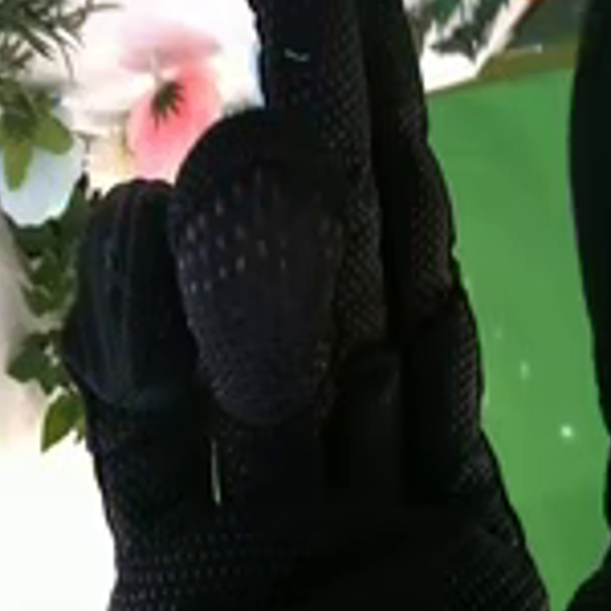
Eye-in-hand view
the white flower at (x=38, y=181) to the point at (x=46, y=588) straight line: 3.19 metres
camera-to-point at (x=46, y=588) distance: 2.88 metres
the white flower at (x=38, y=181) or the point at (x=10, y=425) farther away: the point at (x=10, y=425)
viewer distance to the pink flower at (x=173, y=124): 0.22 metres
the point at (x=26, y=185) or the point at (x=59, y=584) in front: the point at (x=26, y=185)
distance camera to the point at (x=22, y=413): 2.75 metres
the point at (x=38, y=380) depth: 2.80 metres
